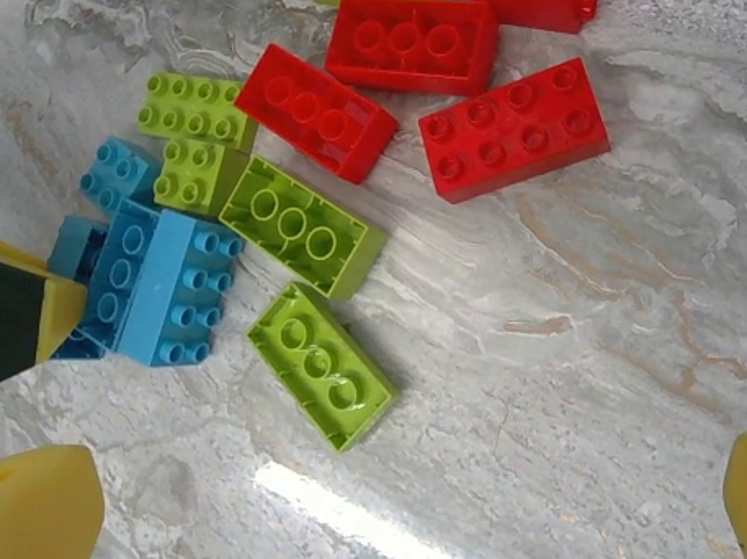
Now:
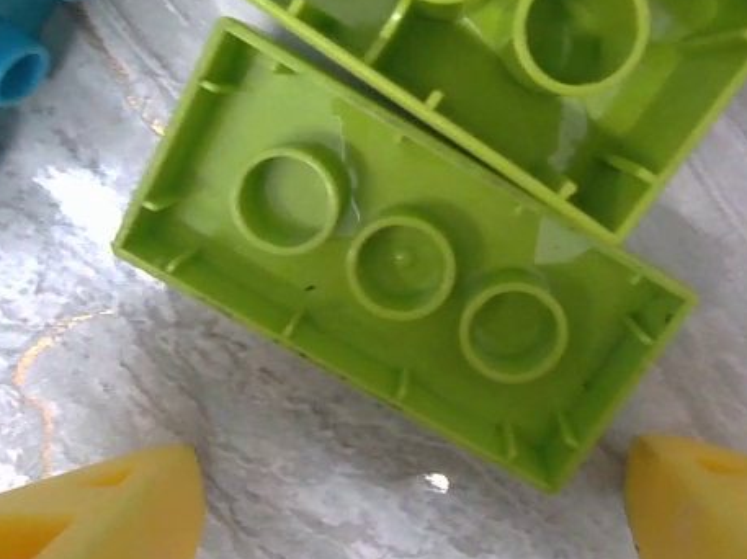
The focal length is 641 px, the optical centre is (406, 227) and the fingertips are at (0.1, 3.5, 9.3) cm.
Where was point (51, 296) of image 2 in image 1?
[247, 357]
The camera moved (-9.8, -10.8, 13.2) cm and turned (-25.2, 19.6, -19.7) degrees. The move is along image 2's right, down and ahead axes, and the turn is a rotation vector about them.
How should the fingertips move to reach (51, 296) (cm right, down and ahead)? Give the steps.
In image 1: (247, 357)
Lens distortion: small
Corrected for the turn = (247, 357) rotated by (25.2, -19.6, 19.7) degrees = (-17, -49)
Disparity in y = -49 - 296 = -345 px
Pixels from centre = -49 - 227 = -276 px
Depth = (focal length · move down - pixels from centre · move ahead) / disparity = (641 · (-10.8) - (-276) · 13.2) / (-345) = (-6922.8 - (-3643.2)) / (-345) = -3279.6 / (-345) = 9.5 cm
Right of the camera = (x - centre x) · depth / focal length = (51 - 406) · 9.5 / 641 = -5.3 cm
Down from the camera = (y - centre y) · depth / focal length = (296 - 227) · 9.5 / 641 = 1.0 cm
From the fingertips = (right, down, depth) - fingertips = (-5.3, 1.0, 9.5) - (0.1, 3.5, 9.3) = (-5.4, -2.5, 0.2) cm
Is that point where the fingertips would close? no
